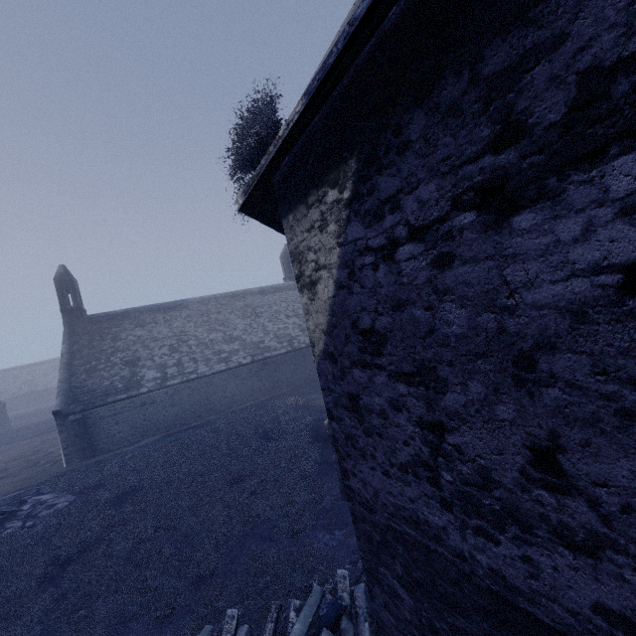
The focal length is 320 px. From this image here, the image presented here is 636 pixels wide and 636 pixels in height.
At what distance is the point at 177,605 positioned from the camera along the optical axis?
6426 millimetres

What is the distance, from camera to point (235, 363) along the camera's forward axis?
23188mm

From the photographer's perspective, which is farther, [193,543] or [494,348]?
[193,543]

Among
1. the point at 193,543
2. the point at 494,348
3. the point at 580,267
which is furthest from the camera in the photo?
the point at 193,543

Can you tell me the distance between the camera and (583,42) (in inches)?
63.2

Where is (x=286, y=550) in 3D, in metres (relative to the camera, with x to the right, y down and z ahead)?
(-0.67, 4.99, 6.84)

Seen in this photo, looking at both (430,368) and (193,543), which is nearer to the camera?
(430,368)

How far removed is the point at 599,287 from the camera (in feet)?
5.74

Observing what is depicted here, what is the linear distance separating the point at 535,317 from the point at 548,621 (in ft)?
7.93

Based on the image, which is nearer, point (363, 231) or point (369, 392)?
point (363, 231)

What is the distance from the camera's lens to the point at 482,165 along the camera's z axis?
2.15 meters

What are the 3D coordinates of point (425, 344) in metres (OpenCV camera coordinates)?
(0.99, 0.24, 2.91)

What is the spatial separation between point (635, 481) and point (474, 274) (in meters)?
1.51

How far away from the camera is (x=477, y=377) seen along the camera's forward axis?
2523 mm

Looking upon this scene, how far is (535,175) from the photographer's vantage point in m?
1.90

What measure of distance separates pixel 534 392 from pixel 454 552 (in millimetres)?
2063

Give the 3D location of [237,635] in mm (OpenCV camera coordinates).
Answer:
(-1292, 5066, 5074)

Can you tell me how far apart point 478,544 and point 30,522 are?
16.2 meters

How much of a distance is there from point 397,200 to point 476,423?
80.1 inches

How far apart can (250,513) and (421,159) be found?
31.9ft

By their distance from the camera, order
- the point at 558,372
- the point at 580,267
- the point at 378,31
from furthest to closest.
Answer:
the point at 378,31 > the point at 558,372 > the point at 580,267

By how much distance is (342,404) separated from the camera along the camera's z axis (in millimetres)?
4465

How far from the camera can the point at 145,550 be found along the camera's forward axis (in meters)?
8.64
